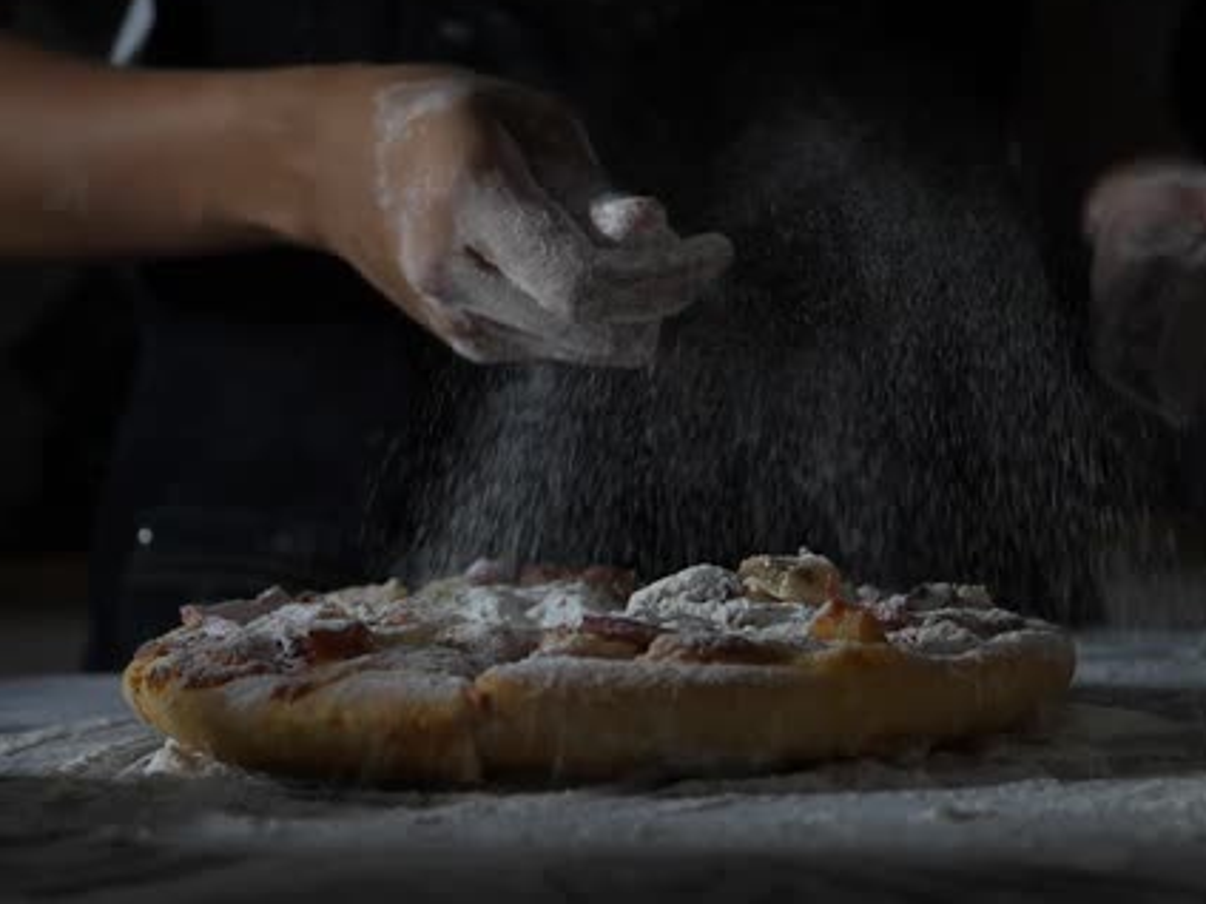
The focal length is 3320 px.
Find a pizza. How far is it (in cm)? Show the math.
Position in the image: (593, 672)
Edges: (123, 689), (1070, 663)
Span in pixels = sqrt((1070 - 123)**2 + (689 - 663)**2) = 947 px
Physical span ~ 29.0 cm
Distance from the camera = focal length * physical span / span in pixels = 3320 * 29.0 / 947 = 101.7 cm
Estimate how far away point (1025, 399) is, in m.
1.28
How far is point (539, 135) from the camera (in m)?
1.17
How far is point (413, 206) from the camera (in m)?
1.17
